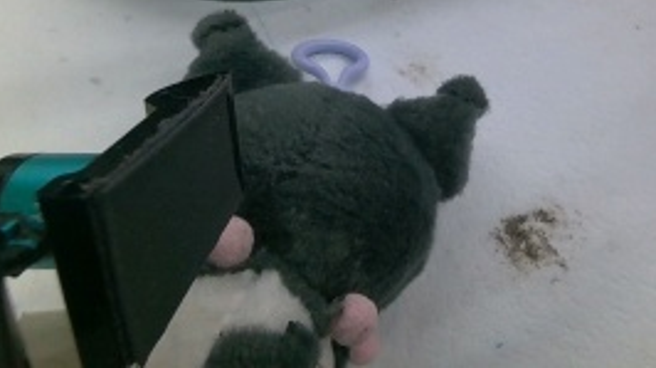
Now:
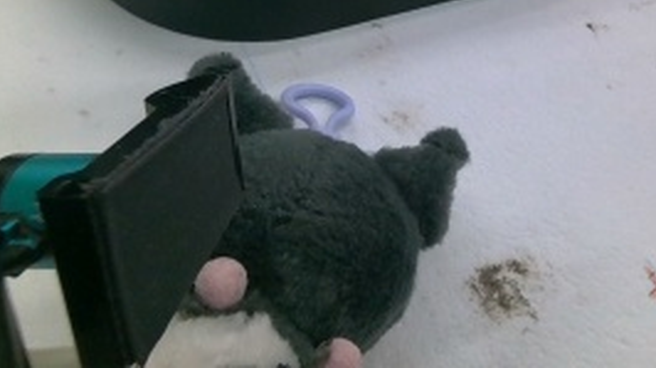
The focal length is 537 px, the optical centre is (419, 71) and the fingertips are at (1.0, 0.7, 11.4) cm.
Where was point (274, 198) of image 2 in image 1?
[278, 153]
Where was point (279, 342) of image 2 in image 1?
[289, 299]
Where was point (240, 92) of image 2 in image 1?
[246, 50]
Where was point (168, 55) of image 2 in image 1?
[178, 18]
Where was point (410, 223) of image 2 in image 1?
[426, 174]
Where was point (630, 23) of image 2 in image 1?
out of view
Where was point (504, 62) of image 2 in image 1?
[524, 7]
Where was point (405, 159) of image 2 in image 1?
[420, 109]
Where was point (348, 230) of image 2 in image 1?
[358, 183]
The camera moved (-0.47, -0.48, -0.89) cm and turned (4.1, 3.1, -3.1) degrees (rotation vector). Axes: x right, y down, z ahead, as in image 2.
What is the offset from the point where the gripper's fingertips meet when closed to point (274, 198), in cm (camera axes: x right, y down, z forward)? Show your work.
Same point in image 1: (278, 153)
Lens distortion: small
With the camera's turn undone = (278, 153) rotated by (-4.1, -3.1, 3.1) degrees = (239, 186)
Shift in x = 239 - 274 = -35 px
Pixels from centre = 239 - 419 = -180 px
Depth = (focal length · move right - pixels from centre · move ahead) / shift = (537 · (-0.47) - (-180) · (-0.89)) / (-35) = (-252.39 - 160.2) / (-35) = -412.59 / (-35) = 11.8 cm
Right of the camera = (x - centre x) · depth / focal length = (274 - 419) · 11.8 / 537 = -3.2 cm
Down from the camera = (y - centre y) · depth / focal length = (198 - 71) · 11.8 / 537 = 2.8 cm
From the fingertips = (right, down, depth) - fingertips = (-3.2, 2.8, 11.8) - (1.0, 0.7, 11.4) = (-4.2, 2.1, 0.4) cm
If I closed now, would that point be between the fingertips? no
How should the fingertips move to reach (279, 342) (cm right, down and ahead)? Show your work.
Same point in image 1: (289, 299)
Lens distortion: small
With the camera's turn undone = (289, 299) rotated by (-4.1, -3.1, 3.1) degrees = (239, 341)
Shift in x = 239 - 279 = -40 px
Pixels from centre = 239 - 419 = -180 px
Depth = (focal length · move right - pixels from centre · move ahead) / shift = (537 · (-0.47) - (-180) · (-0.89)) / (-40) = (-252.39 - 160.2) / (-40) = -412.59 / (-40) = 10.3 cm
Right of the camera = (x - centre x) · depth / focal length = (279 - 419) · 10.3 / 537 = -2.7 cm
Down from the camera = (y - centre y) · depth / focal length = (342 - 71) · 10.3 / 537 = 5.2 cm
From the fingertips = (right, down, depth) - fingertips = (-2.7, 5.2, 10.3) - (1.0, 0.7, 11.4) = (-3.7, 4.5, -1.1) cm
If I closed now, would that point be between the fingertips? no
